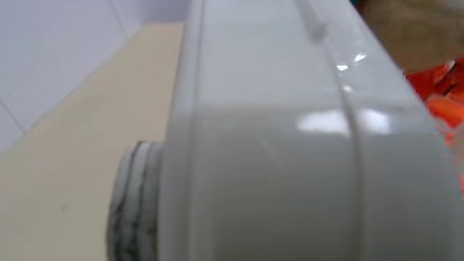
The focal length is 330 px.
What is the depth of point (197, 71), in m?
0.065
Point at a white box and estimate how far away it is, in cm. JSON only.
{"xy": [298, 182], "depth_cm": 5.8}
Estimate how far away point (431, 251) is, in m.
0.057
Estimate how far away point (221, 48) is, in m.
0.069
